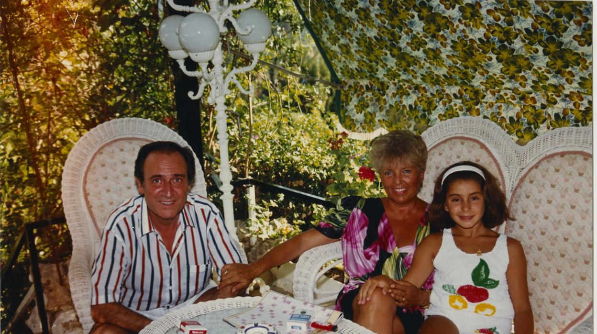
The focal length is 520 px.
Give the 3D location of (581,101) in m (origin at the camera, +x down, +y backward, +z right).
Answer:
(-0.28, -2.21, 1.21)

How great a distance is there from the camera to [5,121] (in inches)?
112

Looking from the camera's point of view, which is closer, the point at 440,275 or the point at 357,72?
the point at 440,275

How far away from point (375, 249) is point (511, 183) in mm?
585

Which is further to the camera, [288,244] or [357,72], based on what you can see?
[357,72]

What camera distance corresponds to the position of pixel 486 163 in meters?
2.10

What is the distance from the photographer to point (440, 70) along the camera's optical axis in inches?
107

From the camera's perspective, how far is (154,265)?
6.40 feet

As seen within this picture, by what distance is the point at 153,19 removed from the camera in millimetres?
3244

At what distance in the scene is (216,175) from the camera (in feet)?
11.3

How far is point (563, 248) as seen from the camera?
1.81 m

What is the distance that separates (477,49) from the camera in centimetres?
243

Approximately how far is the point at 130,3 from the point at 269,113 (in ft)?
4.84

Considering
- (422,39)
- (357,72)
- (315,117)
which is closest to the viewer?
(422,39)

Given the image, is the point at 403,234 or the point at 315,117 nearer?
the point at 403,234

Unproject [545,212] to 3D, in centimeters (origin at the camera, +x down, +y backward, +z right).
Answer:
(16, -186, 89)

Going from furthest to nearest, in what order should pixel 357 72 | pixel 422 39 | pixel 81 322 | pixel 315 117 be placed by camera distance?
pixel 315 117 > pixel 357 72 > pixel 422 39 > pixel 81 322

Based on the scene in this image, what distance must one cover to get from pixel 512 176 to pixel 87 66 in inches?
95.5

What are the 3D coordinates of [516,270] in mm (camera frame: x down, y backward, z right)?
(357, -1796, 755)

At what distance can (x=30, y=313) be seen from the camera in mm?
3006

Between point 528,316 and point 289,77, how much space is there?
3020 mm

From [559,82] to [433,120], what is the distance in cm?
75

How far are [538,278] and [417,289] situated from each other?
0.44 m
